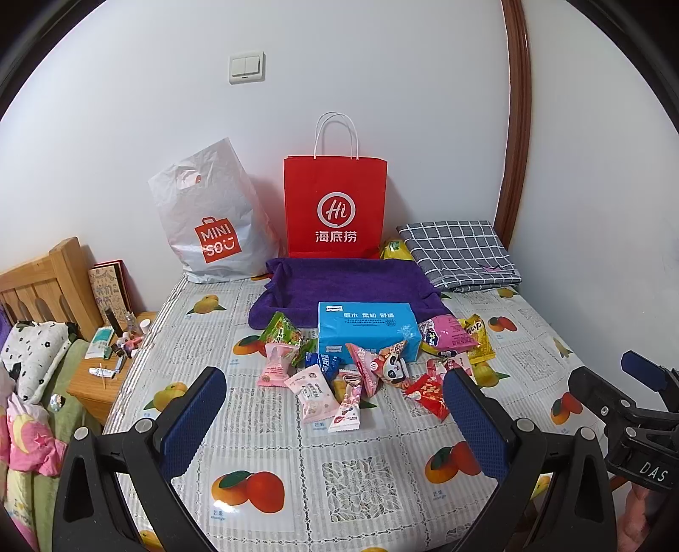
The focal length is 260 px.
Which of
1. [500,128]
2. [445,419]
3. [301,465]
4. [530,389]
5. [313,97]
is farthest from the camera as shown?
[500,128]

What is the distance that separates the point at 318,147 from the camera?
0.573 metres

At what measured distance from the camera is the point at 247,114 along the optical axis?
49.6 centimetres

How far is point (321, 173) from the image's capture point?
19.95 inches

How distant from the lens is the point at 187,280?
1.900 feet

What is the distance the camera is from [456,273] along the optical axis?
586 mm

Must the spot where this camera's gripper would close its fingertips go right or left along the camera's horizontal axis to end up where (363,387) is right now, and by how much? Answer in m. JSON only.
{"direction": "right", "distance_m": 0.040}

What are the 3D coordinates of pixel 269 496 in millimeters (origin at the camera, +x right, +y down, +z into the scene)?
(-70, 216, 212)

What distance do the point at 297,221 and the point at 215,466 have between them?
1.625ft

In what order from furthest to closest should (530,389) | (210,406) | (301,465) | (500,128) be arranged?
(500,128), (530,389), (301,465), (210,406)

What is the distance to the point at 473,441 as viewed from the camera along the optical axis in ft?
0.244

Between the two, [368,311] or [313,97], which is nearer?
[368,311]

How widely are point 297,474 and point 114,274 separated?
2.607ft

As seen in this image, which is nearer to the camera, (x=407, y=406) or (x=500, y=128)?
(x=407, y=406)

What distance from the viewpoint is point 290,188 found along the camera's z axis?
1.698ft

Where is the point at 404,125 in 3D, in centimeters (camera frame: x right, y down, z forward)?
(18.3, -44.3, 56.2)

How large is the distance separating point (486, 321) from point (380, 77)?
635 millimetres

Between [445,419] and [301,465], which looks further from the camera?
[445,419]

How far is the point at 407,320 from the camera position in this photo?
0.390 meters

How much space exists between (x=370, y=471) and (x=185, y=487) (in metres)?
0.216

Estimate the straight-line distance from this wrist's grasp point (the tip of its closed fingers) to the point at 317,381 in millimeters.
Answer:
215

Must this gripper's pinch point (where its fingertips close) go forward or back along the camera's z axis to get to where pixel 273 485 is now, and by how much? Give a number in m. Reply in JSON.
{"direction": "forward", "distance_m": 0.093}

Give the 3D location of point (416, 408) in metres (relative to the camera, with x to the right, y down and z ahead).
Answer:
(0.110, 0.153, 0.319)

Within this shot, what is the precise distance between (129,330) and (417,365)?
2.639 ft

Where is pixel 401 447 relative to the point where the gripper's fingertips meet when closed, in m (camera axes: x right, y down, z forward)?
(0.082, 0.150, 0.141)

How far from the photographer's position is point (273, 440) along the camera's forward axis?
0.902ft

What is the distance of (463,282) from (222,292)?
54.8 centimetres
